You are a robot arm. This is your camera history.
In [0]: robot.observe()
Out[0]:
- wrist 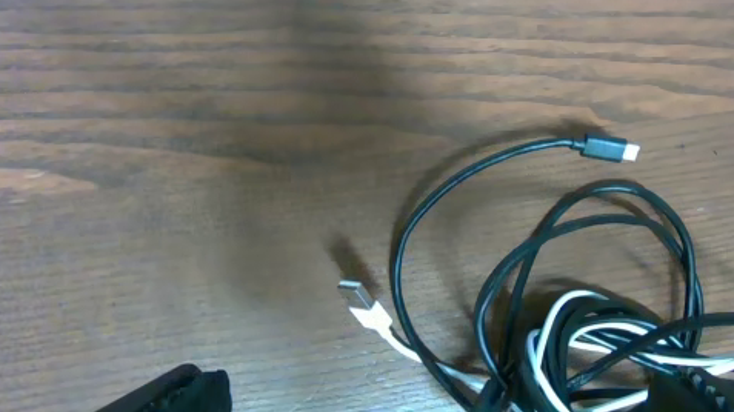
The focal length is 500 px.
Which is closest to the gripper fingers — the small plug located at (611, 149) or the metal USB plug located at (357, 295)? Comparing the small plug located at (611, 149) with the metal USB plug located at (357, 295), the fingertips are nearer to the metal USB plug.
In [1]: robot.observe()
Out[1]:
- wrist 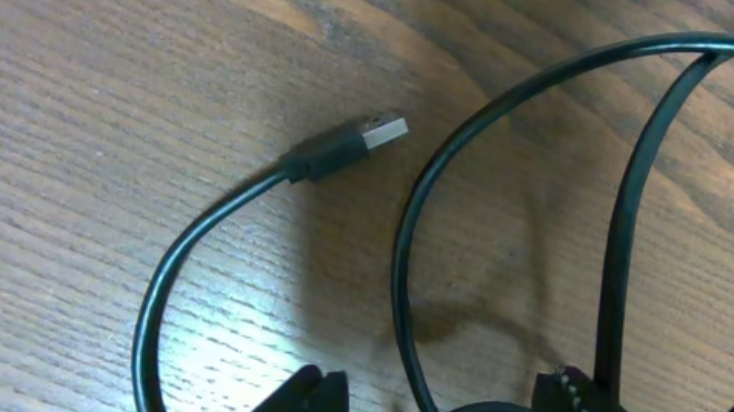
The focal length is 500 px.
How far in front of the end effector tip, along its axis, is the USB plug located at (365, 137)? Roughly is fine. Only counting the approach direction, the USB plug located at (365, 137) is forward of the fingertip plane by 69 millimeters.
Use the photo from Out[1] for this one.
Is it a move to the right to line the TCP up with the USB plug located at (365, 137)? No.
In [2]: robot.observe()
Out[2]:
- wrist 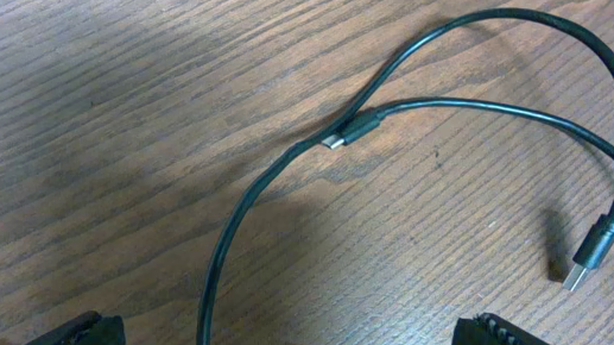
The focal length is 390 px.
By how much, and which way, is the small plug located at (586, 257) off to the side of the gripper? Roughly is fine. I need to move sideways to line up with the small plug located at (586, 257), and the move is 127 millimeters right.
